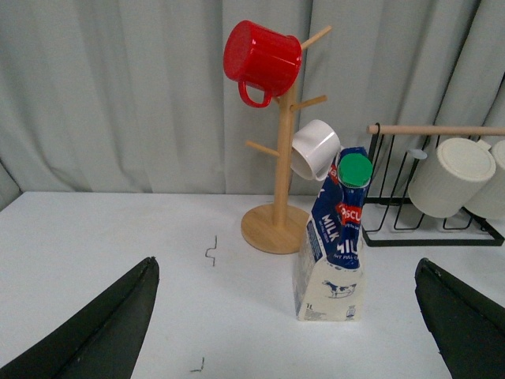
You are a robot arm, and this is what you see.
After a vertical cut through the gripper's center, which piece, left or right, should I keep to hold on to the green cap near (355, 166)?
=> Right.
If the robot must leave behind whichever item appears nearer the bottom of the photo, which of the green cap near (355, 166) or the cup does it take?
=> The cup.
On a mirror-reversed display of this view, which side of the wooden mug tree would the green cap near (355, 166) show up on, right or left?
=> Left.
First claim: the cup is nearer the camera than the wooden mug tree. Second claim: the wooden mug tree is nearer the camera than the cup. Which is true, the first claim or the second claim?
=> The first claim.
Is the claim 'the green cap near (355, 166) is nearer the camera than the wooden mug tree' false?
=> No.
